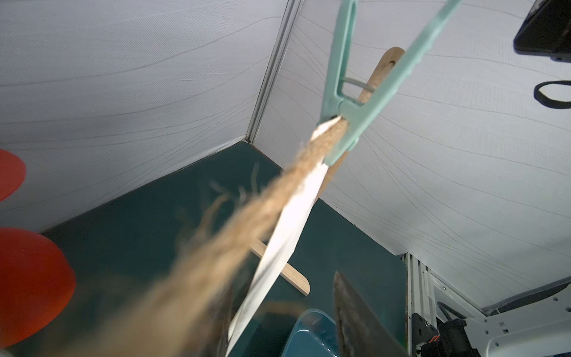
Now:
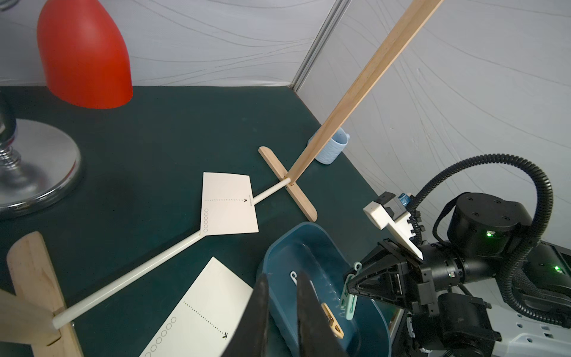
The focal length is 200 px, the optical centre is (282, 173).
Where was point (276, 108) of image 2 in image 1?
[238, 173]
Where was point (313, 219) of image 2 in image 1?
[306, 291]
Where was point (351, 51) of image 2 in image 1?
[296, 100]
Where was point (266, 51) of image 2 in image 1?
[214, 123]
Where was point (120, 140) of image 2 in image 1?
[71, 307]
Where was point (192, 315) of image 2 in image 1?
out of view
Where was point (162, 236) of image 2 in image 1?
out of view
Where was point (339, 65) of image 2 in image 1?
[287, 112]
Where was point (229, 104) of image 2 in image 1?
[189, 191]
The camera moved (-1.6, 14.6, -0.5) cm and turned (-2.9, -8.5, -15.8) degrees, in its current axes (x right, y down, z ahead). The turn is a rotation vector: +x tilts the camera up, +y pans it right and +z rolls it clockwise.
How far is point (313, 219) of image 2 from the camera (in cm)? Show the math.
Match in image 1: (306, 291)
Lens distortion: small, but non-square pixels can throw off triangulation
Depth by eye ≈ 47.7 cm
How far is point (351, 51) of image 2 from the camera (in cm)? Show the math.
Match in image 1: (296, 100)
Lens distortion: small, but non-square pixels can throw off triangulation
Depth by eye ≈ 67.8 cm
